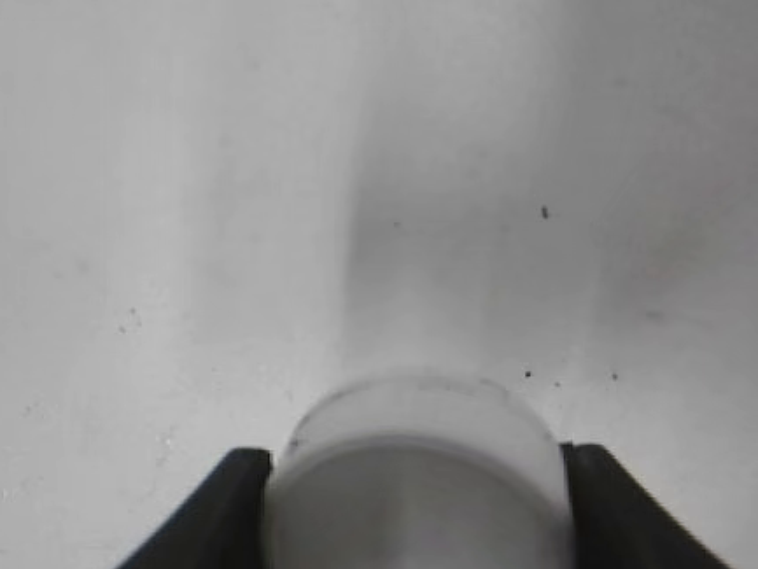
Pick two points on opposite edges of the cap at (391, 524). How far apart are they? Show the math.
Real size ≈ 3.7 cm
Edge pixels: (263, 524), (571, 524)
Apparent size = 571 − 263 = 308 px
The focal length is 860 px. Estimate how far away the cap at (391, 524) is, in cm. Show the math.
Depth = focal length × real size / apparent size = 860 × 3.7 / 308 = 10.3 cm
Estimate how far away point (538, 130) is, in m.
0.138
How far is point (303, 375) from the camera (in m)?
0.157
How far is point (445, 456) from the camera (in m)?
0.099
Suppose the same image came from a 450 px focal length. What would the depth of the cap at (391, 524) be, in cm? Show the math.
Depth = focal length × real size / apparent size = 450 × 3.7 / 308 = 5.4 cm
